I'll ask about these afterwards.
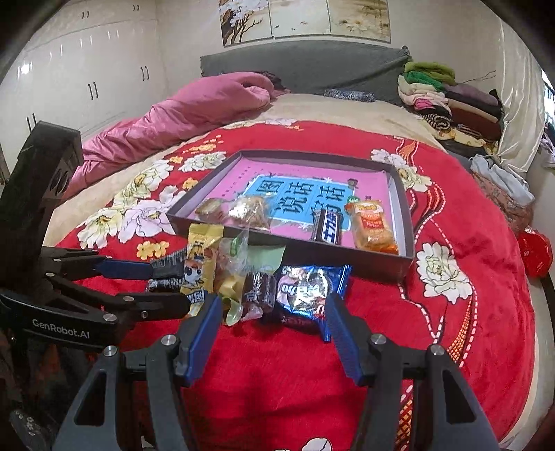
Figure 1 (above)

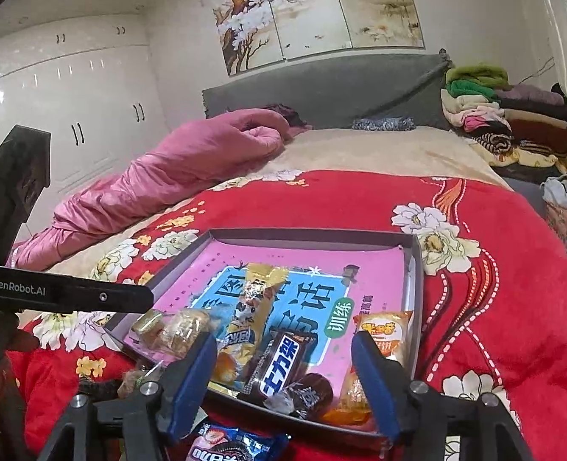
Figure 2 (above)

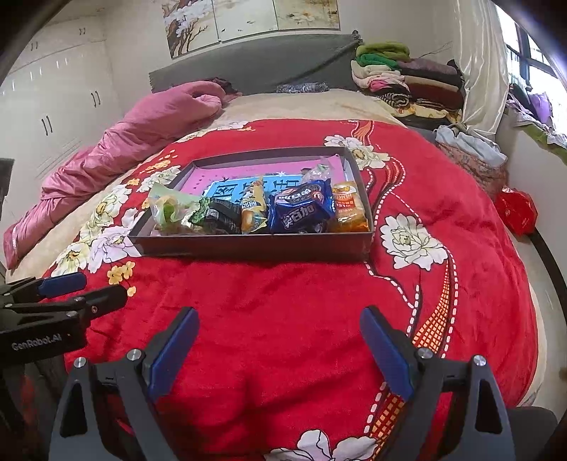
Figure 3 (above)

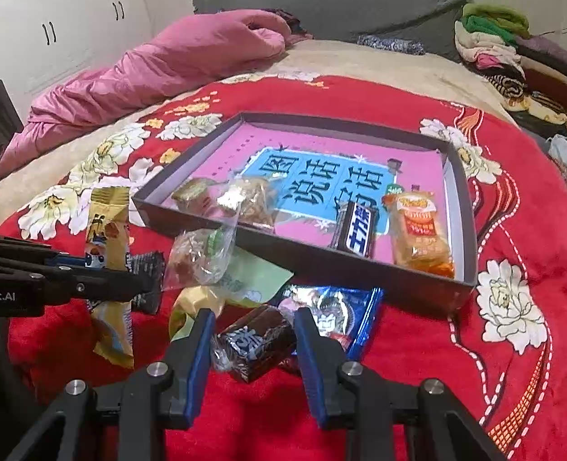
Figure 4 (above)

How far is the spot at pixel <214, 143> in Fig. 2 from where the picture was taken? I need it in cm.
81.2
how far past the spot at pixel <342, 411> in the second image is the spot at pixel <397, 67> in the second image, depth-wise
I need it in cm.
141.0
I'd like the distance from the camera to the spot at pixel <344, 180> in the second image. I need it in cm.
57.1
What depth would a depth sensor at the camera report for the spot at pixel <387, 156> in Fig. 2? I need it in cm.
80.2
